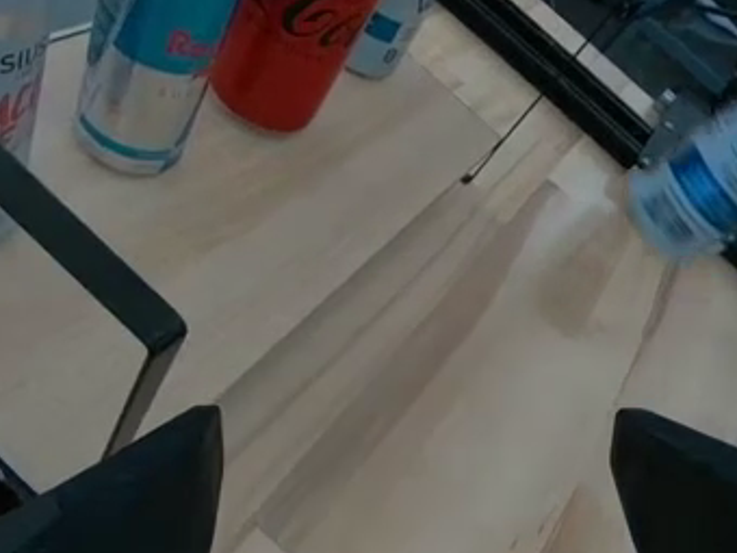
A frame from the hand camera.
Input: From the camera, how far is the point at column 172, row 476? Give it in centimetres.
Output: 8.1 cm.
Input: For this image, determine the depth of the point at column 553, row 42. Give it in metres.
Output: 0.744 m.
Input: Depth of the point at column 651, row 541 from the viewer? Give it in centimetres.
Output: 9.3 cm.
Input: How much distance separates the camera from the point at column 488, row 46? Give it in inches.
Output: 28.1 in.
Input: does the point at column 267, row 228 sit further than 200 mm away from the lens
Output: Yes.
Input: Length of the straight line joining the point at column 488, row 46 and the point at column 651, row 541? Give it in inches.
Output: 26.7 in.
